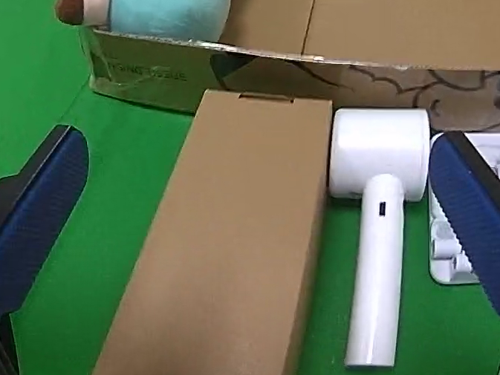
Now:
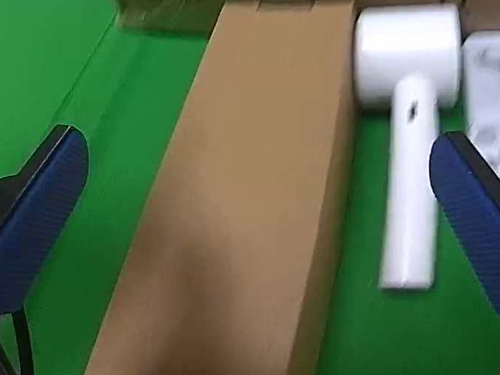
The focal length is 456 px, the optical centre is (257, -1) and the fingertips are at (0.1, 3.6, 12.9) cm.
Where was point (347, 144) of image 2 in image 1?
[318, 234]
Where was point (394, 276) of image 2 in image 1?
[359, 357]
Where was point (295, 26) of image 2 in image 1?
[275, 119]
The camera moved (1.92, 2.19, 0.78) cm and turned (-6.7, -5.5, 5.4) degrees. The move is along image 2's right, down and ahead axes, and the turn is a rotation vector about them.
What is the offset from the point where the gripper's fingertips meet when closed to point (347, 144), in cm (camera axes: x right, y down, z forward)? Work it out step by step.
Match in image 1: (318, 234)
Lens distortion: too large to triangulate
Estimated depth ≈ 21.6 cm
Right of the camera ≈ 4.5 cm
Down from the camera ≈ 7.2 cm
Offset = (right, down, depth) - fingertips = (4.5, 7.2, 21.6) - (0.1, 3.6, 12.9) = (4.4, 3.6, 8.7) cm
Would closing now pinch that exact spot? no
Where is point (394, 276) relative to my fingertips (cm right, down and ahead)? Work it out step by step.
Match in image 1: (359, 357)
Lens distortion: too large to triangulate
Estimated depth ≈ 16.2 cm
Right of the camera ≈ 5.9 cm
Down from the camera ≈ 11.8 cm
Offset = (right, down, depth) - fingertips = (5.9, 11.8, 16.2) - (0.1, 3.6, 12.9) = (5.8, 8.2, 3.3) cm
Would closing now pinch that exact spot? no
